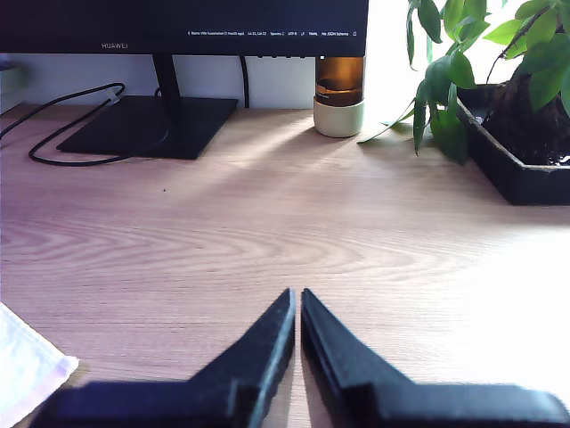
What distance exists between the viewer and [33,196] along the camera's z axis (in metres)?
0.36

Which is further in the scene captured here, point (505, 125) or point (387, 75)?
point (387, 75)

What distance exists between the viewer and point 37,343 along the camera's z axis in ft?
0.80

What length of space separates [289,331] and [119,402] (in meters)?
0.06

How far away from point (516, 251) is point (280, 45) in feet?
0.95

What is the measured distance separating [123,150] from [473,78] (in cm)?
36.4

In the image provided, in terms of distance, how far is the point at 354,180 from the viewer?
1.298ft

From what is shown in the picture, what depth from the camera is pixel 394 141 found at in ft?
1.53

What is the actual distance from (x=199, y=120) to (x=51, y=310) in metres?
0.30

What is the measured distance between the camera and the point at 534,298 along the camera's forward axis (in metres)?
0.28

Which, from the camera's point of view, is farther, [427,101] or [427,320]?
[427,101]

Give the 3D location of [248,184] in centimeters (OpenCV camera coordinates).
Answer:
(-4.2, -3.1, 38.8)

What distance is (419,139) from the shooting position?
1.460 feet

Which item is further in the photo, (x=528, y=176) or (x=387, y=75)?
(x=387, y=75)

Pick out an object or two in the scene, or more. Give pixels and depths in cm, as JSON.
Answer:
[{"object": "towel", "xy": [27, 375], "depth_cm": 22.7}]

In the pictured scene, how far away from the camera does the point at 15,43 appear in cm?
45.5

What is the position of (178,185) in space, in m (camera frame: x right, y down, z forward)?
(-0.107, -0.030, 0.385)

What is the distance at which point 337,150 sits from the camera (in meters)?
0.45
